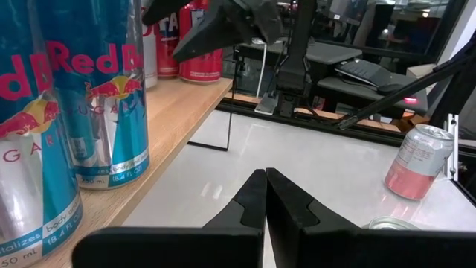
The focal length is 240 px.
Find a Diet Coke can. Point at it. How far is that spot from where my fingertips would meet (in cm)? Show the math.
Where the fingertips would meet: pixel (262, 178), depth ≈ 11.0 cm
Diet Coke can: pixel (425, 151), depth ≈ 37.1 cm
Ahead = object depth − fingertip depth = 37.1 − 11.0 = 26.1 cm
Right of the fingertips ≈ 27.9 cm
Down from the fingertips ≈ 0.4 cm
Total distance = √(ahead² + right² + down²) = √(26.1² + 27.9² + 0.4²) = 38.2 cm
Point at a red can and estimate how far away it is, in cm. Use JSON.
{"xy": [201, 70], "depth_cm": 34.5}
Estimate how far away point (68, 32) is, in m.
0.102
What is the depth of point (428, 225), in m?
0.365
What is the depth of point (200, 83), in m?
0.356
